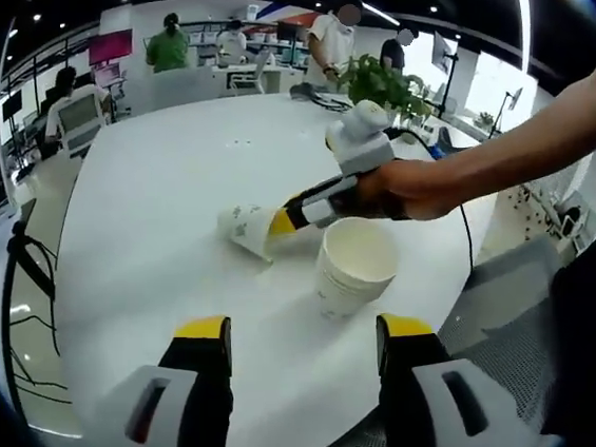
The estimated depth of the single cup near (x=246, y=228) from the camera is 28.2 centimeters.
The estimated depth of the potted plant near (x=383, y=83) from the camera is 66.3 centimeters.
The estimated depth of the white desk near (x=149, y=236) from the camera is 30.1 centimeters.
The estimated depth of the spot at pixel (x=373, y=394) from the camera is 18.3 centimeters.
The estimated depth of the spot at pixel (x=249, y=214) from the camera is 28.7 centimeters.
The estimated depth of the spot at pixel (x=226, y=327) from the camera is 9.4 centimeters.
